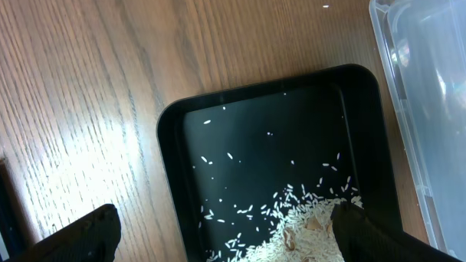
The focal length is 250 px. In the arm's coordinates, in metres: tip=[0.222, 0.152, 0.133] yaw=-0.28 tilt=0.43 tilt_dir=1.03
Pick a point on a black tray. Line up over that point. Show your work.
Black tray: at (317, 109)
Spot straight below the gripper: (206, 157)
Error right in the picture: about 0.108 m
Error up in the picture: about 0.047 m
Picture right, in the arm's axes = (cos(yaw), sin(yaw)) = (cos(-0.28), sin(-0.28)) = (0.961, -0.276)
Picture up, in the arm's axes = (-sin(yaw), cos(yaw)) = (0.276, 0.961)
Move = error right * picture right + error up * picture up = 0.108 * (0.961, -0.276) + 0.047 * (0.276, 0.961) = (0.117, 0.015) m
Target = tip + move = (0.222, 0.152) + (0.117, 0.015) = (0.339, 0.167) m
Distance to move = sqrt(0.117^2 + 0.015^2) = 0.118 m
Already lined up (within 0.02 m)? 0.118 >= 0.02, so no
